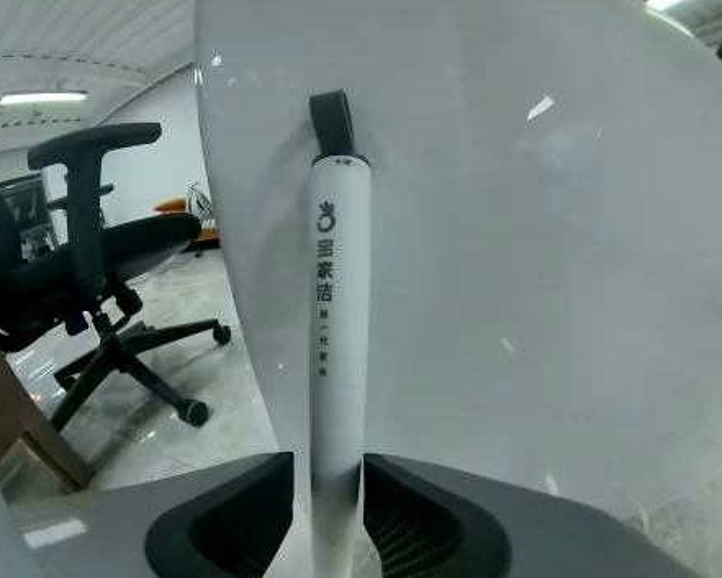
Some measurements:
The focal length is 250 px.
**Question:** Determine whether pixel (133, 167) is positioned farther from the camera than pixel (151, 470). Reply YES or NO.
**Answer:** YES.

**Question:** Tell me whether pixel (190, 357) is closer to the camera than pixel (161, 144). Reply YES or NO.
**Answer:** YES.

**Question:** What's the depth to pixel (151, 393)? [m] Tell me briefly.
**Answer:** Somewhere near 0.50 meters.

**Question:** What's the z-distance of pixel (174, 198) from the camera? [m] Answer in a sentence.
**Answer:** I'd estimate 3.01 meters.

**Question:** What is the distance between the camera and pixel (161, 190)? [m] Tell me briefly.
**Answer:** About 2.97 meters from the camera.

